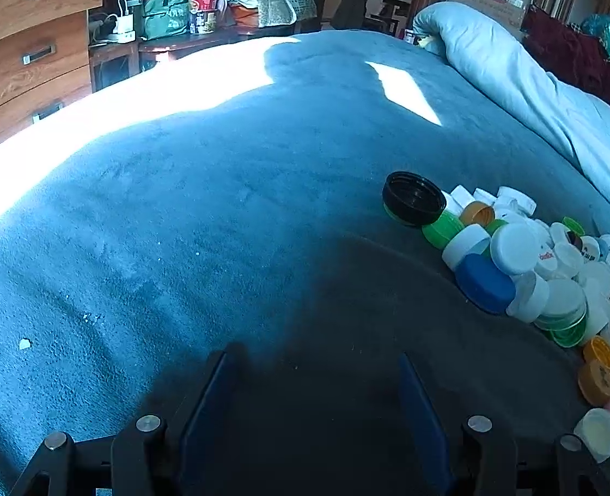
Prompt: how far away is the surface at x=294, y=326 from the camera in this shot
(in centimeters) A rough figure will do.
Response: 14 centimeters

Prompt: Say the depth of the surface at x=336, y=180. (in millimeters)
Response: 237 millimeters

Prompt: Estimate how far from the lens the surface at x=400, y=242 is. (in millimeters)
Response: 197 millimeters

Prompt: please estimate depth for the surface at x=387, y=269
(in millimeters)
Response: 177 millimeters

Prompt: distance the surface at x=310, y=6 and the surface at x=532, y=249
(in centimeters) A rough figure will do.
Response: 194 centimeters

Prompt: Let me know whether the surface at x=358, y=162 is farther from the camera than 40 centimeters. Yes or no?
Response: No

